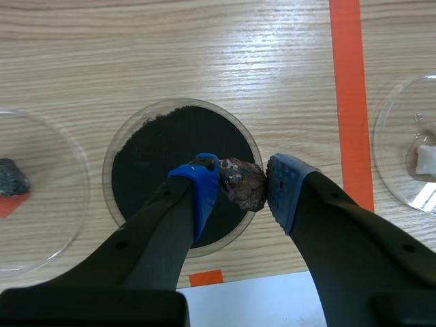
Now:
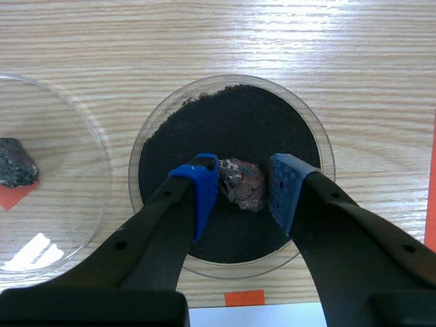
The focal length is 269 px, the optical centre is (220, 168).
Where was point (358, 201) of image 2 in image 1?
hidden
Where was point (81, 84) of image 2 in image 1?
[63, 114]
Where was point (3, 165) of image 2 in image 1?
[2, 178]
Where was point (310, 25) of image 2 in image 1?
[236, 59]
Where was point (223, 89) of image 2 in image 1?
[174, 110]
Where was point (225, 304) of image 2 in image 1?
[190, 285]
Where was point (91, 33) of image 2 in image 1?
[70, 75]
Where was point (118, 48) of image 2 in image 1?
[91, 85]
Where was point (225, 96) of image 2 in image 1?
[176, 115]
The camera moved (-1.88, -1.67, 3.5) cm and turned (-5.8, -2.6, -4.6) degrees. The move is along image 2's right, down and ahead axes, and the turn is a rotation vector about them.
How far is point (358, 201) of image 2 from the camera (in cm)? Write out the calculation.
In image 1: hidden, so can't triangulate
Depth by eye ≈ 13.4 cm
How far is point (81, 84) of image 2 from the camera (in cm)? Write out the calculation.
In image 1: (63, 114)
Lens distortion: small
Without the rotation = (63, 114) rotated by (5.8, 2.6, 4.6) degrees = (81, 75)
Shift in y = 75 - 84 = -9 px, too small to triangulate
Depth by eye ≈ 12.3 cm
